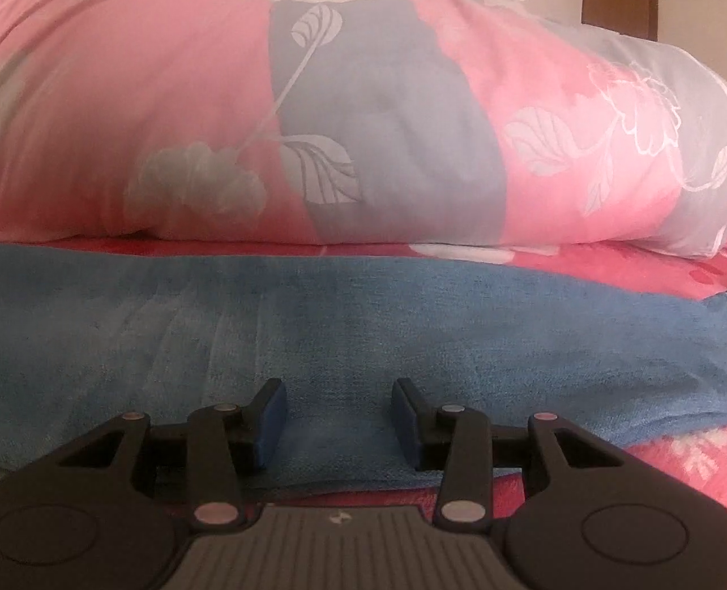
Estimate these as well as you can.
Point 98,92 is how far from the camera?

Estimated at 22.9cm.

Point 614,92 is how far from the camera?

Estimated at 27.9cm.

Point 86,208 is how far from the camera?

Estimated at 27.0cm.

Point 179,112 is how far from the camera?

Estimated at 24.1cm.

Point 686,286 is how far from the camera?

Estimated at 35.3cm.

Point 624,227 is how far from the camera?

Estimated at 34.2cm.

